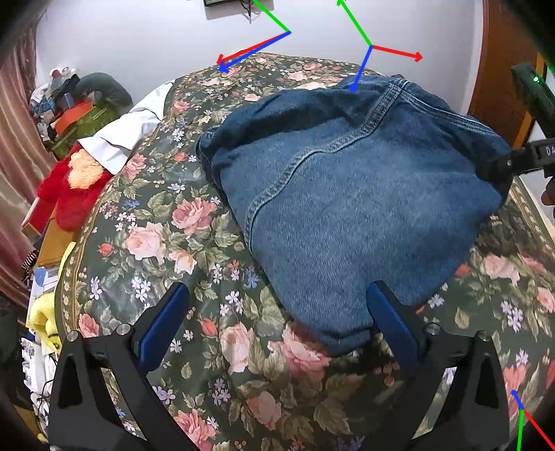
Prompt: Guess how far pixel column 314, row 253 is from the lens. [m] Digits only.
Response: 0.144

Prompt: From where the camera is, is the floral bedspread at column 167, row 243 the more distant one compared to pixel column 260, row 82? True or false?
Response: false

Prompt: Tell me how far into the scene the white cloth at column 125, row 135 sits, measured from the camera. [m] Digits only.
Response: 0.413

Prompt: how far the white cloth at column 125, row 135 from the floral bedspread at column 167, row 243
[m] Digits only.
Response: 0.404

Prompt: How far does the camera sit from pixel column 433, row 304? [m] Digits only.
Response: 0.125

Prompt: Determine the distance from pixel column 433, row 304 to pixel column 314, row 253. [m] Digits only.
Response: 0.108

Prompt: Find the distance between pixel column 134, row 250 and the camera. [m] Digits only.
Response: 0.210

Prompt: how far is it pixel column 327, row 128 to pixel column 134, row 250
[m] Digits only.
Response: 0.253

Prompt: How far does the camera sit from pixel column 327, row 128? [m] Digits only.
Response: 0.189

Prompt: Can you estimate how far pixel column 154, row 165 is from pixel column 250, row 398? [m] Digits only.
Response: 0.353

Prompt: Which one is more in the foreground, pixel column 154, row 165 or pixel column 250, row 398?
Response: pixel column 250, row 398

